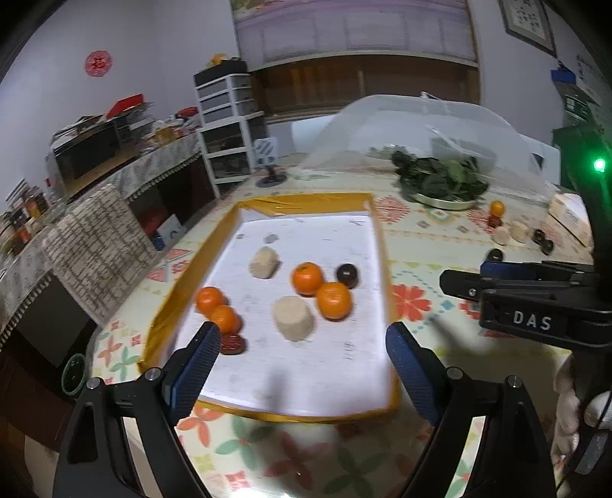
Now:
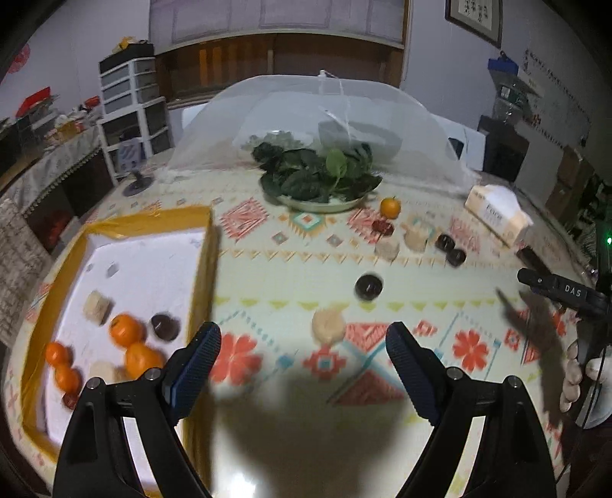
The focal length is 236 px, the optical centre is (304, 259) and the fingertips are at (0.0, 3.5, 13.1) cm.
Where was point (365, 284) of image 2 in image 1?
[492, 256]
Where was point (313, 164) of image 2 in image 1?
[441, 170]
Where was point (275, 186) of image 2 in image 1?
[410, 187]
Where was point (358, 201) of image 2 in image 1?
[473, 202]
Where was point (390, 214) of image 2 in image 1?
[496, 214]
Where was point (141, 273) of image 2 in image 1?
[306, 241]
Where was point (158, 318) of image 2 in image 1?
[345, 268]
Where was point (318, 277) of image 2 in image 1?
[458, 252]
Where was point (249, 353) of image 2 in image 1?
[420, 298]
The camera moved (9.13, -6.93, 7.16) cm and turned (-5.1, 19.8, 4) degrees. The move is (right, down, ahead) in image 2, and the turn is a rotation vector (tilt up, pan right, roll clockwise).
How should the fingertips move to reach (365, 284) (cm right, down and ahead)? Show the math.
Match in image 1: (492, 256)
Lens distortion: too large to triangulate
Depth: about 23.4 cm
Right of the camera: about 6.3 cm
Down from the camera: about 2.5 cm
Offset = (right, down, depth) - fingertips = (6.3, 2.5, 23.4) - (0.0, 3.5, 13.1) = (6.3, -1.0, 10.3) cm
Would closing now pinch that exact spot? no
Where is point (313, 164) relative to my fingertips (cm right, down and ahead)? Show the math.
Match in image 1: (441, 170)
Lens distortion: too large to triangulate
Depth: about 32.8 cm
Right of the camera: about 1.4 cm
Down from the camera: about -14.0 cm
Offset = (right, down, depth) - fingertips = (1.4, -14.0, 32.8) - (0.0, 3.5, 13.1) = (1.4, -17.5, 19.7) cm
Would closing now pinch that exact spot? no
